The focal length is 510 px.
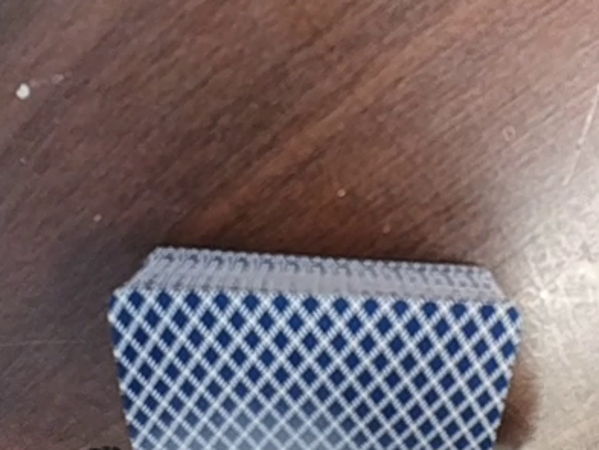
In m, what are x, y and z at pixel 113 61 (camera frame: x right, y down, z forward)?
(-0.032, -0.027, 0.080)

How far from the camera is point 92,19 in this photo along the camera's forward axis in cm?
7.8

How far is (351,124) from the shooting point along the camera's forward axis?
0.268ft

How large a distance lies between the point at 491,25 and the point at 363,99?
25 millimetres

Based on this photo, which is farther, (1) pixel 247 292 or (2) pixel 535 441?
(2) pixel 535 441

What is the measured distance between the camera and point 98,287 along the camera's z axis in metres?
0.09

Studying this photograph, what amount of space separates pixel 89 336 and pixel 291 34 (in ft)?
0.23

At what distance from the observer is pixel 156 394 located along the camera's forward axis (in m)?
0.08

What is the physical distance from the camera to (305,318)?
0.07 metres

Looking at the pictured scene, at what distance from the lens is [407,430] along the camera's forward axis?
78mm

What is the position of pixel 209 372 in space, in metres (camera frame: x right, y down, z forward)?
(-0.014, 0.023, 0.076)

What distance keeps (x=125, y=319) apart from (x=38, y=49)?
0.05 m

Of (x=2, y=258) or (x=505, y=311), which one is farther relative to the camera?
(x=2, y=258)

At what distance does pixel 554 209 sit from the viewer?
84 millimetres

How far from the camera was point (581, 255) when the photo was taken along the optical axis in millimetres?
86

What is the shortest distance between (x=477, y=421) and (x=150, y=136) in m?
0.07

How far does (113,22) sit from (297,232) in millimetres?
48

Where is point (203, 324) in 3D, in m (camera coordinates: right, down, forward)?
(-0.014, 0.014, 0.073)

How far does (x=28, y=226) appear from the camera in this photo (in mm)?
91

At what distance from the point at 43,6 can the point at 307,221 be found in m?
0.06
